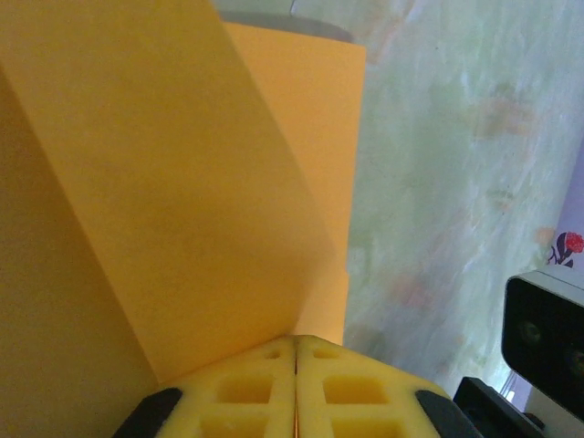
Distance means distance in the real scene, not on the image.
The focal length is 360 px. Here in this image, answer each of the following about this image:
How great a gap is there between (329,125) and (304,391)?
2.24 inches

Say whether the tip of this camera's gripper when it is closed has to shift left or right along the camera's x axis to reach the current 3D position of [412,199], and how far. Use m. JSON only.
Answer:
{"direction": "right", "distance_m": 0.043}

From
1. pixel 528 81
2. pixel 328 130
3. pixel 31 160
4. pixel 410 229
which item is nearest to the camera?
pixel 31 160

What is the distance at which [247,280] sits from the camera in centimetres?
7.5

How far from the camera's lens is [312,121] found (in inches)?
3.13

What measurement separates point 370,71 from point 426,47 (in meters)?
0.032

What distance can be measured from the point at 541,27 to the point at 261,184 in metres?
0.217

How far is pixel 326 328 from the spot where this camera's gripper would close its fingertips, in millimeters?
13

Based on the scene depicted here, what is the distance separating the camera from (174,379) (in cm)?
6.8

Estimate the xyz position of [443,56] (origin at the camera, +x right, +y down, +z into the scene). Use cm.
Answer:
(5.1, -5.5, 12.0)

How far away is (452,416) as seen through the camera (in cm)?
5.6

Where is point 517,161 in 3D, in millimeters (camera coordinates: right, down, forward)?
(148, -38, 233)

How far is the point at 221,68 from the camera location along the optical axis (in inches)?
2.34

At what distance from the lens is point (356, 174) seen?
0.099m

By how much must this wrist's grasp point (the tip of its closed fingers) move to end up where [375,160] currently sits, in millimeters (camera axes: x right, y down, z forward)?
(23, -47, 10)

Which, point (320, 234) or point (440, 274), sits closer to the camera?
point (320, 234)

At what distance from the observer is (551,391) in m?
0.133

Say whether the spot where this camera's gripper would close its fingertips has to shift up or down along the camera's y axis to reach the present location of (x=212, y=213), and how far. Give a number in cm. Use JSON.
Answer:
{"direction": "up", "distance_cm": 3.1}

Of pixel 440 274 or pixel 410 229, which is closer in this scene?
pixel 410 229

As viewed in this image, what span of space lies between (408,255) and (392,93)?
64mm

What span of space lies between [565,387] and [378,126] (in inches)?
4.63

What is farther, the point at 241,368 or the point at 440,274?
the point at 440,274

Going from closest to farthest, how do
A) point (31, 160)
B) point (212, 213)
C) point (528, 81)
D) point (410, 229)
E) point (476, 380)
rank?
point (31, 160) → point (212, 213) → point (410, 229) → point (476, 380) → point (528, 81)

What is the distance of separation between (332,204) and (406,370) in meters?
0.118

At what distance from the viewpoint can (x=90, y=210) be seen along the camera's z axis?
5.0cm

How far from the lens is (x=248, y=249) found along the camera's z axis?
0.240 feet

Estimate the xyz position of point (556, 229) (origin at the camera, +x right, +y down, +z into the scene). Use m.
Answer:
(0.369, 0.015, 0.496)
